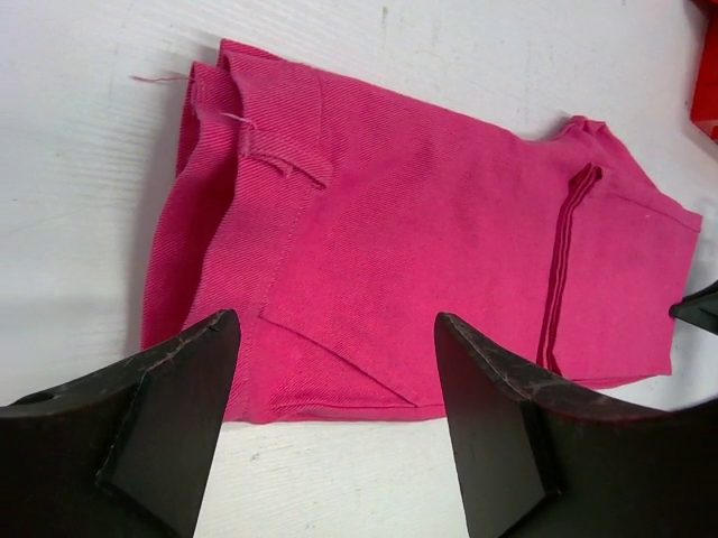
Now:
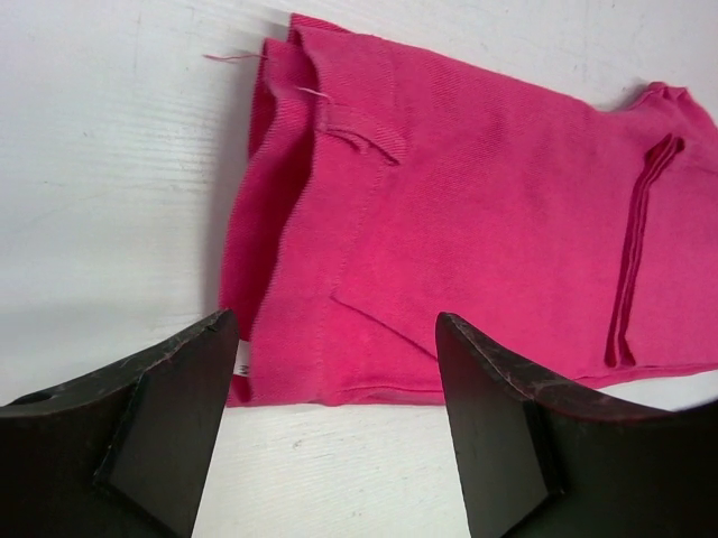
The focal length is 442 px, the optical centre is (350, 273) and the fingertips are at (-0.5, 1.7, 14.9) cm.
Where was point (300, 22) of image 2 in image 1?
[229, 48]
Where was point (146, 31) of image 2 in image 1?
[76, 49]
